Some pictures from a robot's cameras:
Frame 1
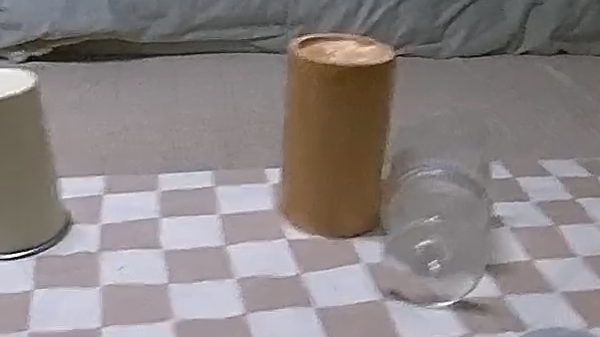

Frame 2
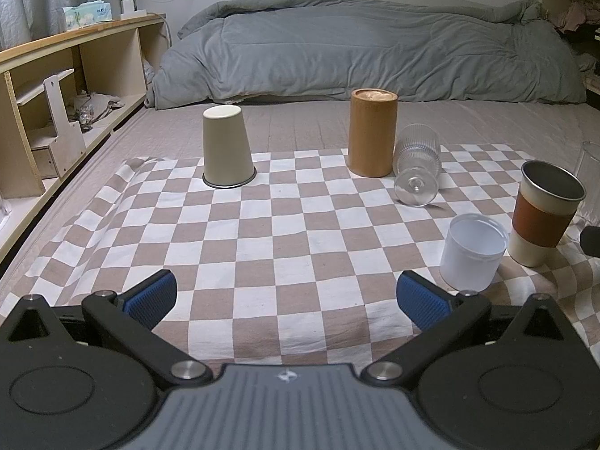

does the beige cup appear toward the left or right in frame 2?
Right
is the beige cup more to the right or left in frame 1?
Left
